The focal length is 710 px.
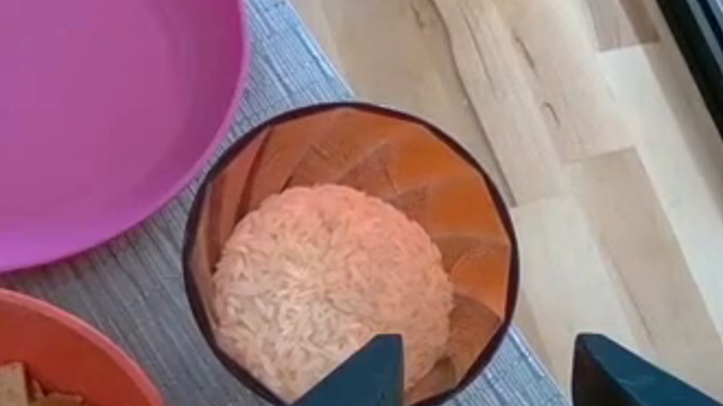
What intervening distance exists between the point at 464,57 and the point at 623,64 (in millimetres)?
90

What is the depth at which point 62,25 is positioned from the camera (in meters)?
0.325

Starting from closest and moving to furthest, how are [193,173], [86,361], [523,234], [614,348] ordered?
[614,348]
[86,361]
[193,173]
[523,234]

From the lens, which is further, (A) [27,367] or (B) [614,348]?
(A) [27,367]

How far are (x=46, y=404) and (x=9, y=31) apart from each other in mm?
165

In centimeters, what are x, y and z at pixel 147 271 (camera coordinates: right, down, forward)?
(-8.6, 2.8, 29.5)

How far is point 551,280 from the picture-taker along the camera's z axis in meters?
0.322

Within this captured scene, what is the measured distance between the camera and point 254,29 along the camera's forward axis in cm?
34.6

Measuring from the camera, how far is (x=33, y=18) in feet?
1.064

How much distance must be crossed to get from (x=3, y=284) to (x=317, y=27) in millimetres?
178

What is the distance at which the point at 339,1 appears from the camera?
0.360m

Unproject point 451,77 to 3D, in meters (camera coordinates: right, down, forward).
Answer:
(0.045, -0.062, 0.353)

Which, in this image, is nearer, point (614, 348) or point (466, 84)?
point (614, 348)

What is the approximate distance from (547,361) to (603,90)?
0.488 ft

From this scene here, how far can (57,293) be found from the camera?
0.946 ft

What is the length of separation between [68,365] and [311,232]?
0.302 feet

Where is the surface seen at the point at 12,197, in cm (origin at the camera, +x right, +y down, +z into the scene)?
(-13.6, -0.1, 29.3)

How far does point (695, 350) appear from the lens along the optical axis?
12.58 inches

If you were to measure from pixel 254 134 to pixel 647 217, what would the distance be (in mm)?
209

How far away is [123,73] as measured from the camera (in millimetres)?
320

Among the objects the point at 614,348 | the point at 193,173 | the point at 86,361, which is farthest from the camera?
the point at 193,173

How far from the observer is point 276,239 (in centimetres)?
22.3

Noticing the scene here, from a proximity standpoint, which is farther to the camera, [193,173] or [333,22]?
[333,22]
